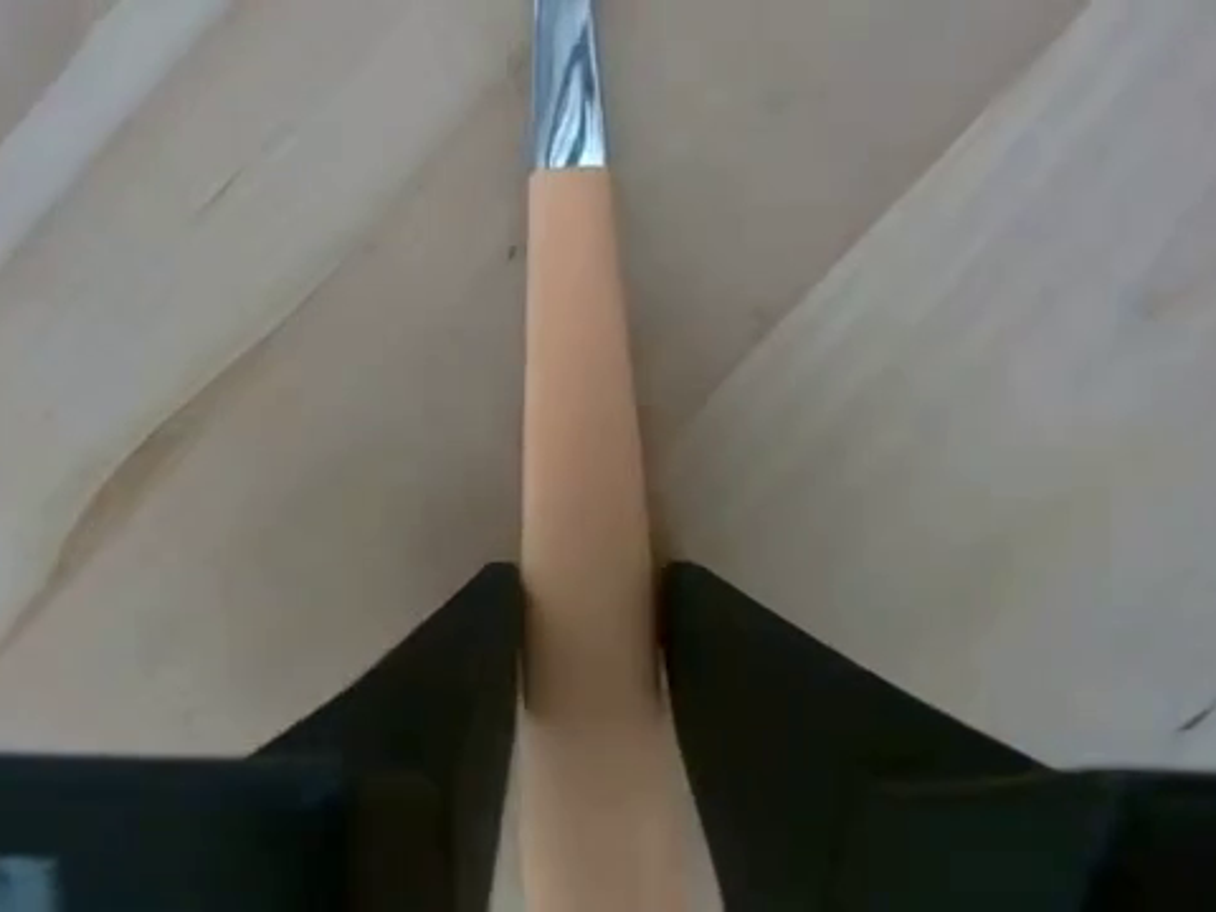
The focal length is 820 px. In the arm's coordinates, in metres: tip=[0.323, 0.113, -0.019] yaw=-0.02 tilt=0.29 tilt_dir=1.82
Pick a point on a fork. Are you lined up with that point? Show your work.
Fork: at (576, 457)
Spot straight below the gripper: (587, 608)
Error right in the picture ≈ -0.001 m
Error up in the picture ≈ 0.021 m
Picture right, in the arm's axes = (cos(yaw), sin(yaw)) = (cos(-0.02), sin(-0.02)) = (1.000, -0.020)
Picture up, in the arm's axes = (-sin(yaw), cos(yaw)) = (0.020, 1.000)
Move = error right * picture right + error up * picture up = -0.001 * (1.000, -0.020) + 0.021 * (0.020, 1.000) = (-0.001, 0.021) m
Target = tip + move = (0.323, 0.113) + (-0.001, 0.021) = (0.322, 0.134) m
Length of the move = sqrt((-0.001)^2 + 0.021^2) = 0.021 m
Lined up (within 0.02 m)? 0.021 >= 0.02, so no
